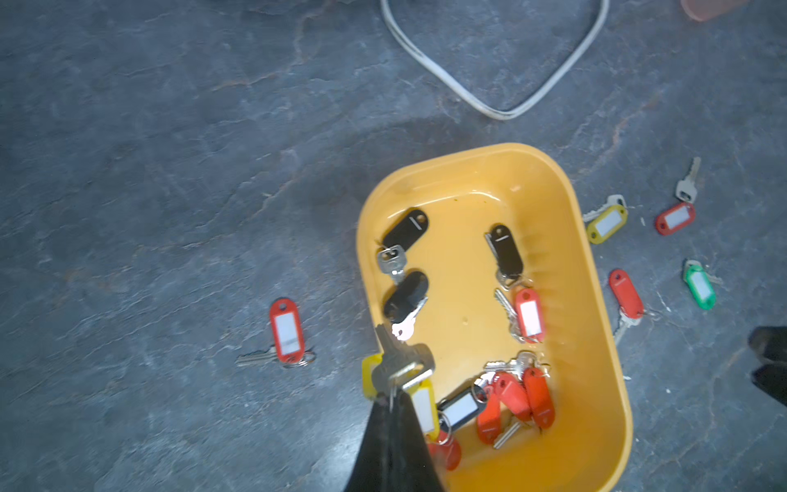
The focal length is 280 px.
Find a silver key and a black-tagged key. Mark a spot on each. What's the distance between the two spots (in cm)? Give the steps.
Silver key: at (687, 185), depth ≈ 29.8 cm
Black-tagged key: at (411, 226), depth ≈ 24.3 cm
Gap in the image plane ≈ 30.7 cm
Depth gap = 29.8 − 24.3 = 5.5 cm
Distance = √(gap in the image plane² + depth gap²) = √(30.7² + 5.5²) = 31.2 cm
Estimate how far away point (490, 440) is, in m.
0.247
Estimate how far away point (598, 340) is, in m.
0.215
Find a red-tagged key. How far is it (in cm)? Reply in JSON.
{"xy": [285, 320], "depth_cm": 22.6}
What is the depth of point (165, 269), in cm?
21.6
